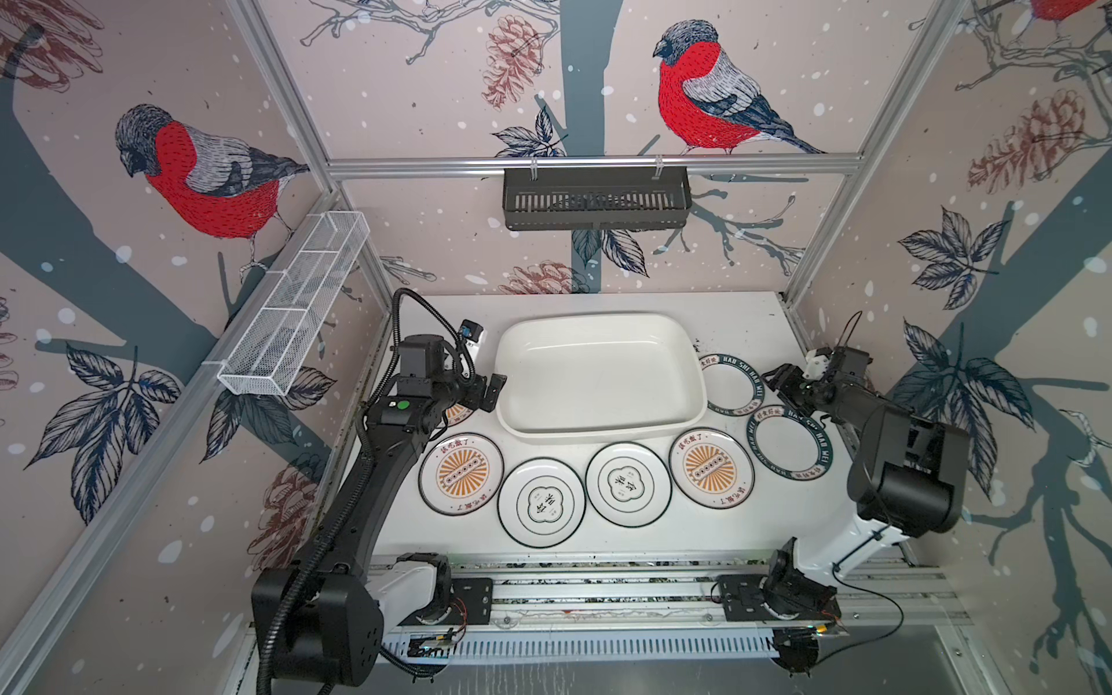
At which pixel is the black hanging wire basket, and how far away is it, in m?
(534, 198), 0.954 m
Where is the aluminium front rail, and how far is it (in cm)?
(643, 593), 76.5 cm
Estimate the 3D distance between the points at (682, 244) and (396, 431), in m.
0.89
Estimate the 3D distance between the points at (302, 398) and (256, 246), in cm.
32.2
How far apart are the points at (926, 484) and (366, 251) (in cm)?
120.9
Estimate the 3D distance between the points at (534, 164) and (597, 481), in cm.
69.6
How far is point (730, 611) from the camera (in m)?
0.73
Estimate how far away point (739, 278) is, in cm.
121.5
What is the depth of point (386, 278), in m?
1.22
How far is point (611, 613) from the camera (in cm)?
73.6
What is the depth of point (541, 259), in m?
1.19
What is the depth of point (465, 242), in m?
1.13
